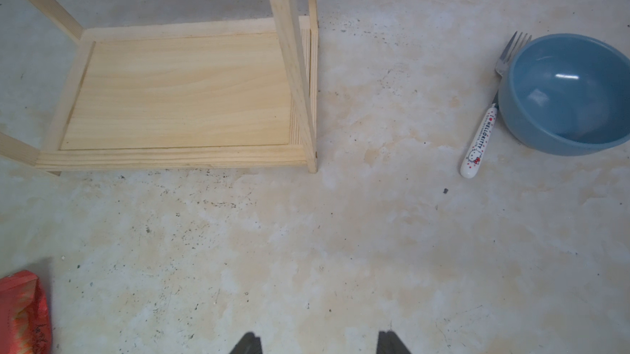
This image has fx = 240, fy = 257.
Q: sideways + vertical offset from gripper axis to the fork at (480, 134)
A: 16.4 cm right; 3.3 cm up
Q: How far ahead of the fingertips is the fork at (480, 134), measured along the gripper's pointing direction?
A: 19.0 cm
